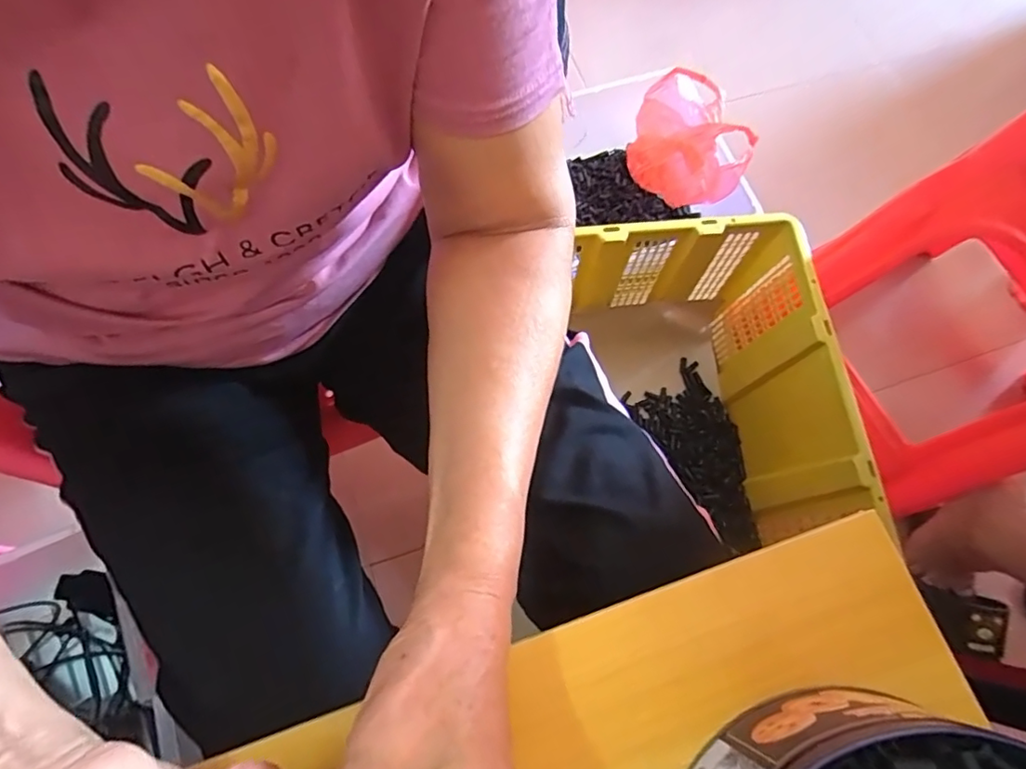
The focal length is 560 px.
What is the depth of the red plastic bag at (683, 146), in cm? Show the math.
Endpoints: (711, 80), (641, 188)
Actual size ≈ 20.8 cm
Size in pixels = √((711 − 641)² + (188 − 80)²) = 129 px
Depth = focal length × actual size ÷ size in pixels = 560 × 20.8 ÷ 129 = 90.3 cm
